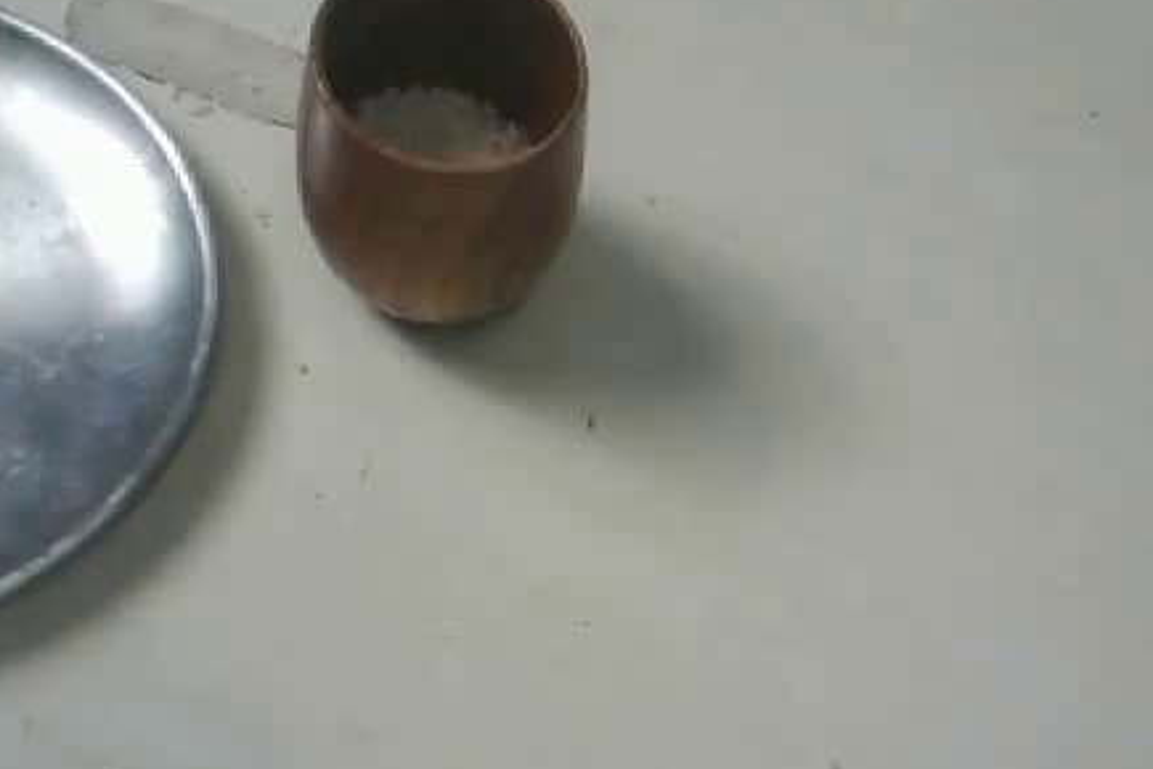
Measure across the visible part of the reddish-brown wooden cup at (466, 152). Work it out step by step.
Physical span ≈ 6.9 cm
Edges: (300, 152), (581, 152)
Span in pixels = 581 − 300 = 281 px
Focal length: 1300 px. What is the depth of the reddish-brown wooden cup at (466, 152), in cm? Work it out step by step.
Depth = focal length × physical span ÷ span in pixels = 1300 × 6.9 ÷ 281 = 31.9 cm
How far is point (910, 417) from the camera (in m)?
0.389
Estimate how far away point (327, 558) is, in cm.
34.0
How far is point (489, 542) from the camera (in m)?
0.350
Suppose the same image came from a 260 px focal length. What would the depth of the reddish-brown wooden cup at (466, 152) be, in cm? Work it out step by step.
Depth = focal length × physical span ÷ span in pixels = 260 × 6.9 ÷ 281 = 6.4 cm
